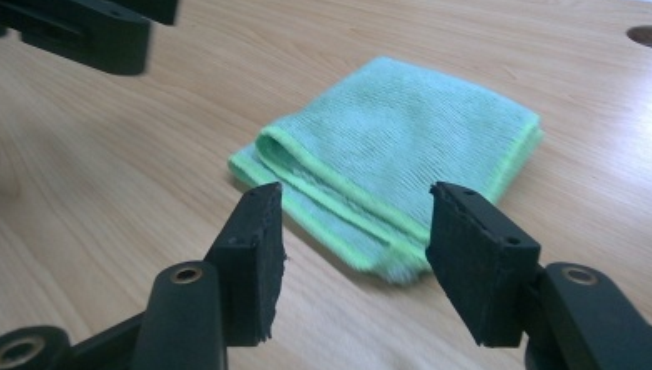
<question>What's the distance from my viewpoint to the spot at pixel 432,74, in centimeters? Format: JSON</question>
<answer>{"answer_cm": 20.9}</answer>
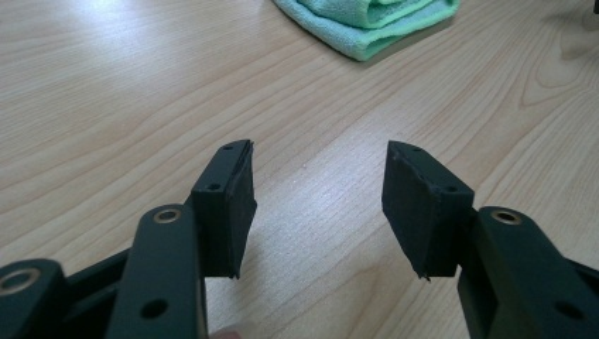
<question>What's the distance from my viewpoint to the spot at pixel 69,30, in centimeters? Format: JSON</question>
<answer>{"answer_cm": 19.5}</answer>
